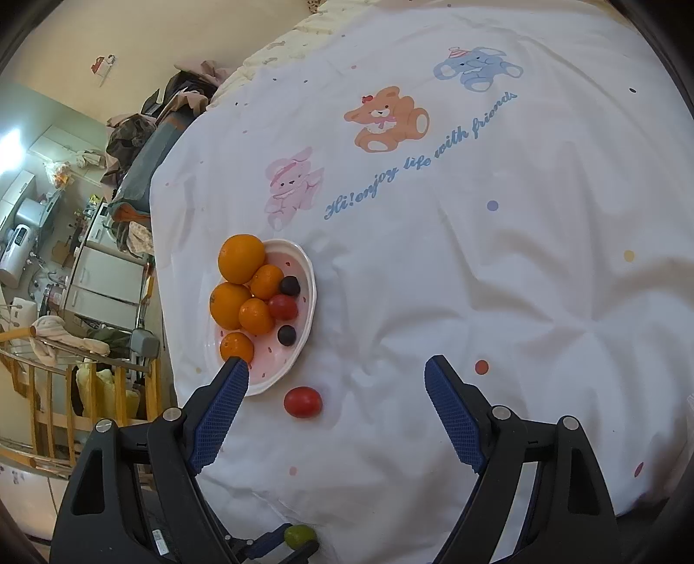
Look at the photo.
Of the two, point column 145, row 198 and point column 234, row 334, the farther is point column 145, row 198.
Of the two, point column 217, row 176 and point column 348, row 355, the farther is point column 217, row 176.
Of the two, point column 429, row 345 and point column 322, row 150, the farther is point column 322, row 150.
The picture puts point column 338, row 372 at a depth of 24.3 cm.
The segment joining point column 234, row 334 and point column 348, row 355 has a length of 14.7 cm.
